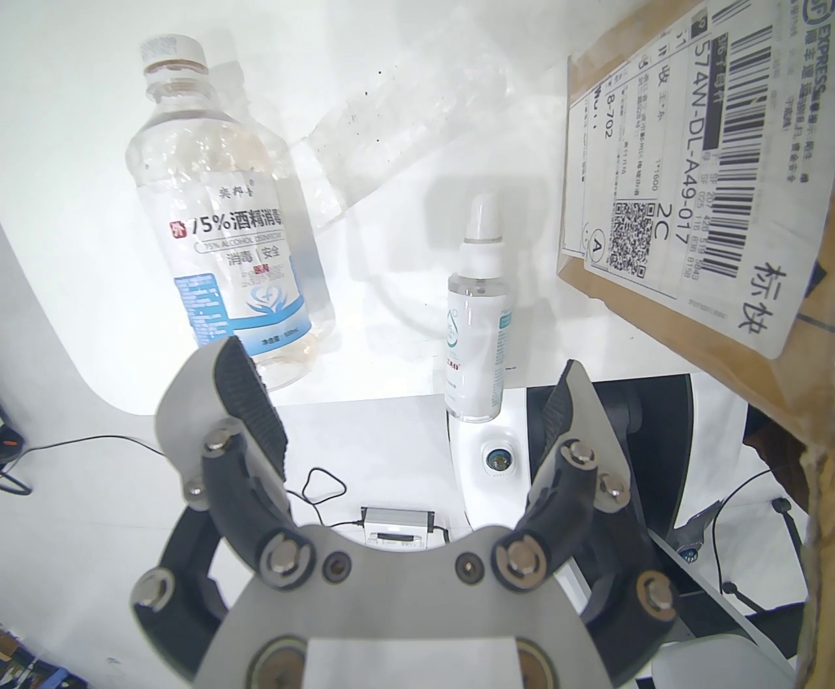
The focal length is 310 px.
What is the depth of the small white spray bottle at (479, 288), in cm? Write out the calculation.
Real size ~ 13.7 cm
Endpoints: (476, 422), (482, 194)
Size in the image = sqrt((482 - 476)**2 + (422 - 194)**2) = 228 px
Distance = focal length * real size / size in the image = 310 * 13.7 / 228 = 18.6 cm
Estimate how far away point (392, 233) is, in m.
0.20
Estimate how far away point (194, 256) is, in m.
0.15
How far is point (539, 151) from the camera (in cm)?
17.0
